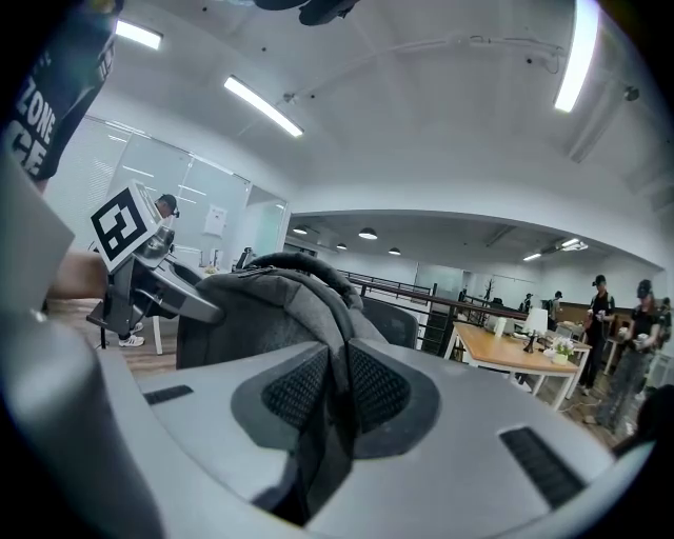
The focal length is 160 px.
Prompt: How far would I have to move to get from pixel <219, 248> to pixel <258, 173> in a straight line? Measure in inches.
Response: 65.1 inches or so.

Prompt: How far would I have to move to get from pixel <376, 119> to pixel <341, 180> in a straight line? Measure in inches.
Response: 51.3 inches or so.

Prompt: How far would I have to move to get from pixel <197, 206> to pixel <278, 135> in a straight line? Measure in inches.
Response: 83.2 inches or so.

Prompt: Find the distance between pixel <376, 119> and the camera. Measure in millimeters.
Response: 2151 millimeters.

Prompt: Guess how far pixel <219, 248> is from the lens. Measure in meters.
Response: It's 2.418 meters away.

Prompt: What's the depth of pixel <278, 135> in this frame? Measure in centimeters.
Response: It's about 261.3 centimeters away.

